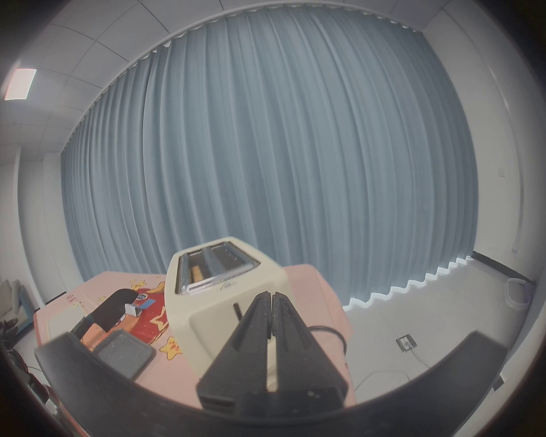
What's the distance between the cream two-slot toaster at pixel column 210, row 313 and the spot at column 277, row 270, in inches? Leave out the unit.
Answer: 2.7
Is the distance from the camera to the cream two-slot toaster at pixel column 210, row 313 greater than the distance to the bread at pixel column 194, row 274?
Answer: no
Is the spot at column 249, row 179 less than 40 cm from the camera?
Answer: no
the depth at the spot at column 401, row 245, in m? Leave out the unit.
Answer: 0.876
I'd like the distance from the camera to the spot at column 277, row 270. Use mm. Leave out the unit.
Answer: 134
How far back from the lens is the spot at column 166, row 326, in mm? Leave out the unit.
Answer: 236
